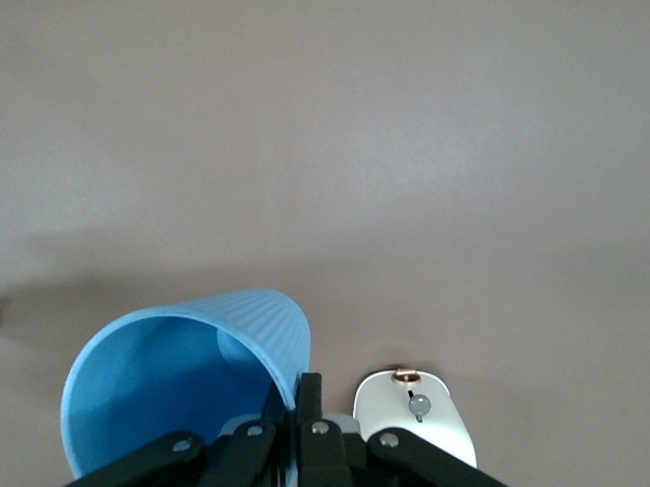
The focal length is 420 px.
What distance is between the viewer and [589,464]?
606 mm

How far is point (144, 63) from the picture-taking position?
586 mm

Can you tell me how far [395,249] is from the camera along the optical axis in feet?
1.941

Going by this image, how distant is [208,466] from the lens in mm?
107

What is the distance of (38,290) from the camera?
24.89 inches

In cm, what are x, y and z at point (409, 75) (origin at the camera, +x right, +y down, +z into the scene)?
(11.5, -22.9, 56.5)

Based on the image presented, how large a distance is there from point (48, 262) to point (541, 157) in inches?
28.85

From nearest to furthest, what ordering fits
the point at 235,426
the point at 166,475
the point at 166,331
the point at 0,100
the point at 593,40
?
1. the point at 166,475
2. the point at 235,426
3. the point at 166,331
4. the point at 593,40
5. the point at 0,100

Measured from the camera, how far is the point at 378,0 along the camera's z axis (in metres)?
0.557

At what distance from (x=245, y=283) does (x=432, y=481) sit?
536mm

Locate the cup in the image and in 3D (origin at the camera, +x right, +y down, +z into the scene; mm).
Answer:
(183, 360), at (-71, 59, 208)

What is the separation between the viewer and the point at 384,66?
56.6 centimetres

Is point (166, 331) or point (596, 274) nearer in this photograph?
point (166, 331)

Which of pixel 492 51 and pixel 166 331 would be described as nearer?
pixel 166 331

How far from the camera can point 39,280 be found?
0.630m

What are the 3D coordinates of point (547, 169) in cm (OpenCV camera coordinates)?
(30.4, -10.2, 56.7)

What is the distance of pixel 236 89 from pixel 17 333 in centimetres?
50.7

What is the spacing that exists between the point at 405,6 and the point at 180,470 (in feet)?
1.985
